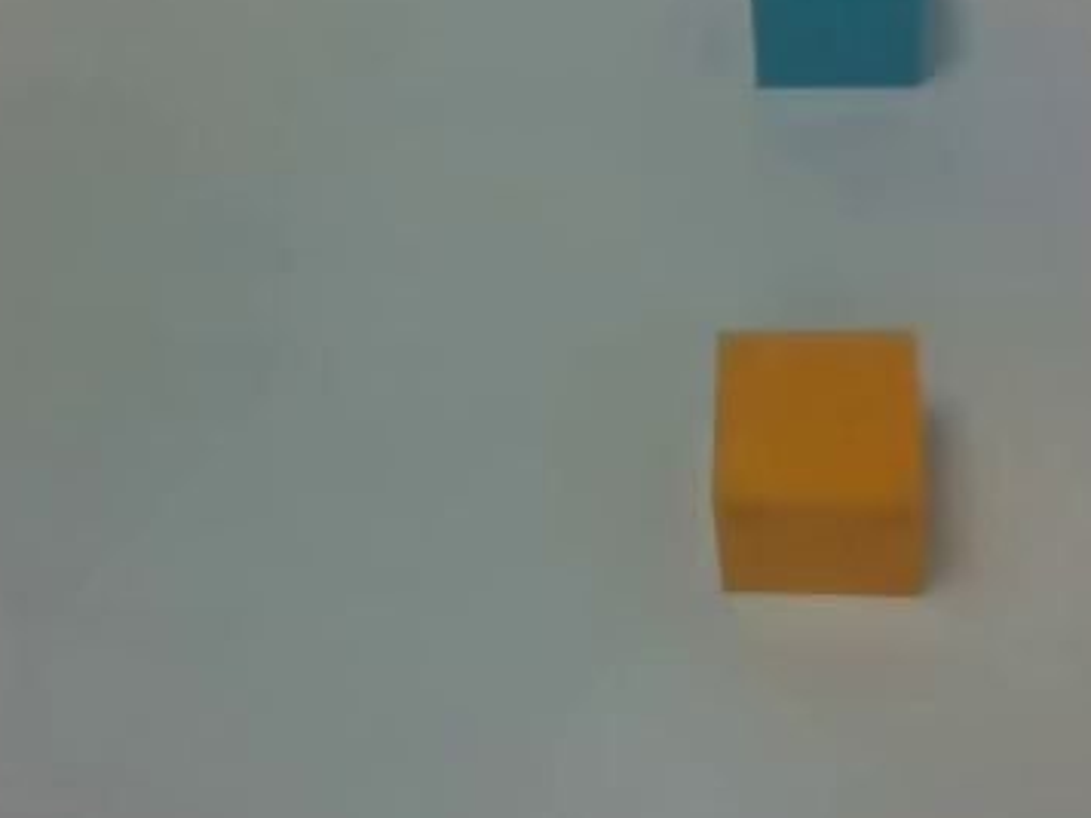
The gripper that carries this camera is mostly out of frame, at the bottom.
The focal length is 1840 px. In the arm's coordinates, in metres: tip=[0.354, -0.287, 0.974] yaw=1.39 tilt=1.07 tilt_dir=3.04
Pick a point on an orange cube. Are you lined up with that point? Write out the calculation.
Orange cube: at (813, 461)
Spot straight below the gripper: below the picture
Offset right in the picture ≈ 0.042 m
Offset up in the picture ≈ 0.153 m
Picture right, in the arm's axes = (cos(yaw), sin(yaw)) = (cos(1.39), sin(1.39)) = (0.180, 0.984)
Picture up, in the arm's axes = (-sin(yaw), cos(yaw)) = (-0.984, 0.180)
Move = offset right × picture right + offset up × picture up = 0.042 × (0.180, 0.984) + 0.153 × (-0.984, 0.180) = (-0.143, 0.069) m
Target = tip + move = (0.354, -0.287) + (-0.143, 0.069) = (0.211, -0.218) m
Distance to move = √((-0.143)² + 0.069²) = 0.159 m
Lined up (within 0.02 m)? 0.159 ≥ 0.02, so no
